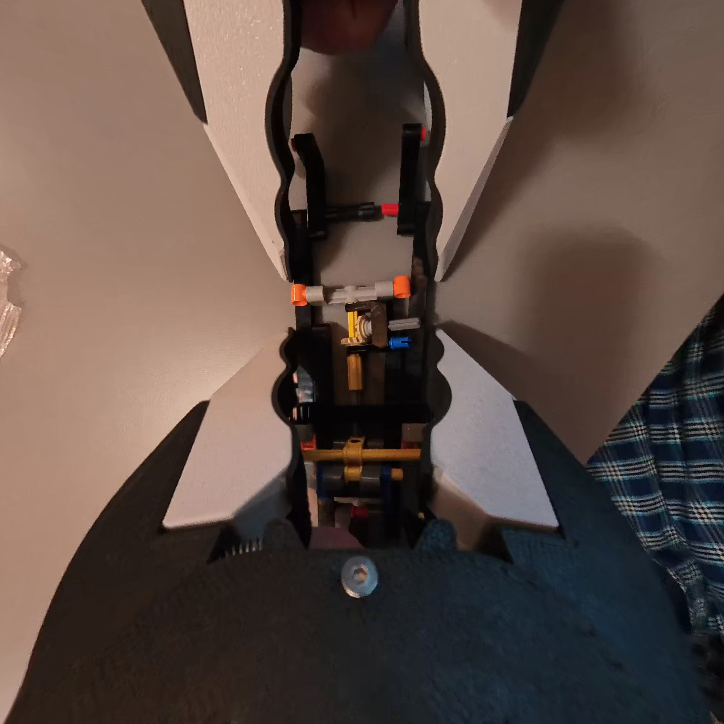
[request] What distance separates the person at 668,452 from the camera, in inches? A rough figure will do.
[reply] Its depth is about 7 inches.
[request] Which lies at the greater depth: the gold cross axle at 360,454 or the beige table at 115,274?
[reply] The beige table sits farther back.
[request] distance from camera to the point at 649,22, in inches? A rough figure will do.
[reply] Maybe 6 inches.
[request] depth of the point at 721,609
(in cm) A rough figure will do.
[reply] 16 centimetres or so.
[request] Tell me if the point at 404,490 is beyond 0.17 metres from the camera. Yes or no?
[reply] no
